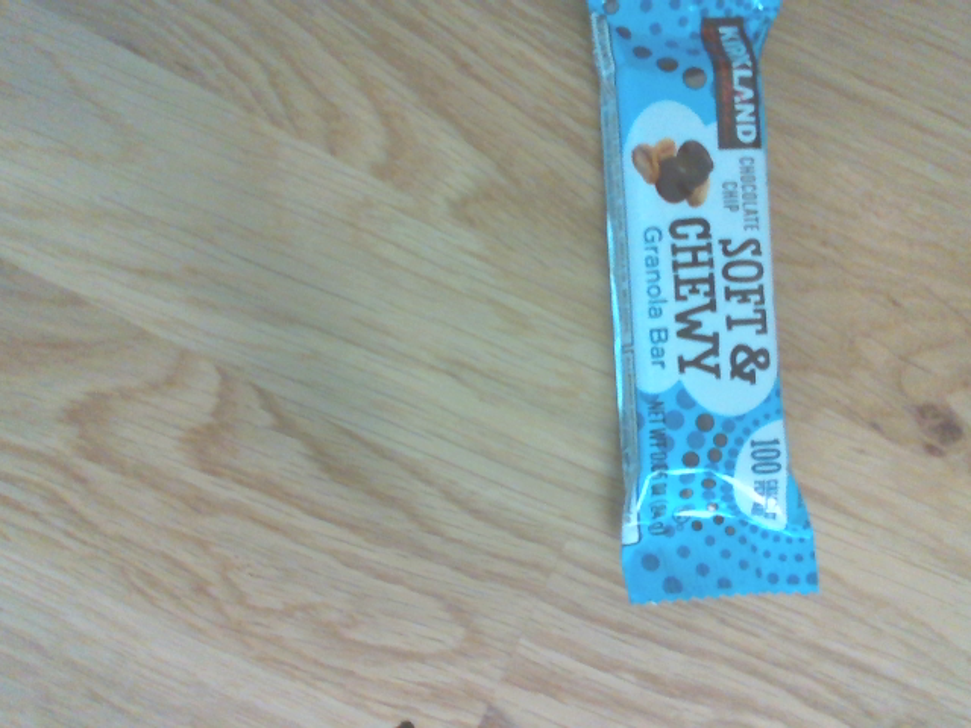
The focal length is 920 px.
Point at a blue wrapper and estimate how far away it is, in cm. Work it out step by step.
Pixel: (716, 516)
Edge pixels: (614, 302), (773, 292)
Span in the image = √((773 − 614)² + (302 − 292)²) = 159 px
Actual span ≈ 3.2 cm
Distance from the camera = focal length × actual span ÷ span in the image = 920 × 3.2 ÷ 159 = 18.5 cm
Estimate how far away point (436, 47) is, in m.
0.20
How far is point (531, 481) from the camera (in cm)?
20.1
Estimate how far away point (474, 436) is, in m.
0.20
